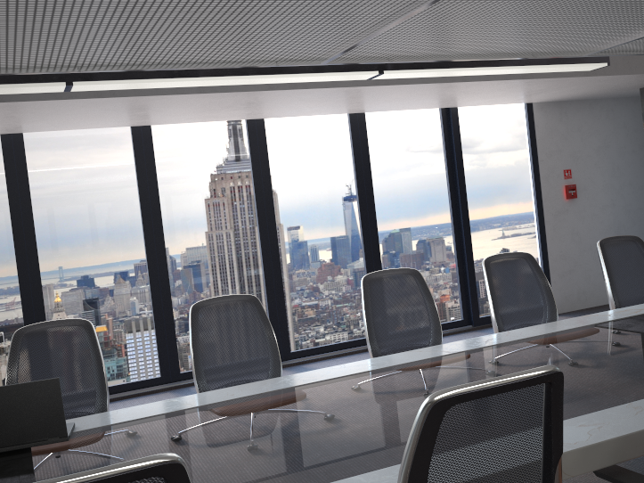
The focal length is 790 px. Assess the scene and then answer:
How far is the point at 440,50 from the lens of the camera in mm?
3915

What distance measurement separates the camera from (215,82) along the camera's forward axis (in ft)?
16.4

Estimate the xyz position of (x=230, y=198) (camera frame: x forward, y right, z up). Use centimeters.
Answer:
(804, -92, 44)

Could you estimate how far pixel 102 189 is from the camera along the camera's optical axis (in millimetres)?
7594

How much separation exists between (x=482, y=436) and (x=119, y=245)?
6.15m

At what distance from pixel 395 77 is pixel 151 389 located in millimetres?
3995

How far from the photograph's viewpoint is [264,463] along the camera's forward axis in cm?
274

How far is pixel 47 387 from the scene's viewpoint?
10.7 feet

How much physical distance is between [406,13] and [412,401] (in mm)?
1577

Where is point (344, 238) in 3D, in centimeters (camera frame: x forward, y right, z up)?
(850, 24, 3)

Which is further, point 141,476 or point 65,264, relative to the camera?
point 65,264

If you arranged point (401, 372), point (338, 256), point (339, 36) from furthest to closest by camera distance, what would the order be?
1. point (338, 256)
2. point (401, 372)
3. point (339, 36)

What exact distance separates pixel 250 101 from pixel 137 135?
63.5 inches

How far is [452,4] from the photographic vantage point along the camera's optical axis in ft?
9.75

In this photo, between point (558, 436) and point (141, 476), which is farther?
point (558, 436)

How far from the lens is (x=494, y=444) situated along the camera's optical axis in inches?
78.9

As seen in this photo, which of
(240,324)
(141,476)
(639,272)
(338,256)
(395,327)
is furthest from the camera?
(338,256)

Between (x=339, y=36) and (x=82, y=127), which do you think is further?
(x=82, y=127)

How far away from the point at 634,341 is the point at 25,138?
18.6 ft

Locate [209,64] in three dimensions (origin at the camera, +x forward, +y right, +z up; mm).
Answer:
(3648, -514, 813)

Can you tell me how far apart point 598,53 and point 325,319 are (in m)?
4.66

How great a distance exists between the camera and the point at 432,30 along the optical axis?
3425mm

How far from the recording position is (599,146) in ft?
31.7
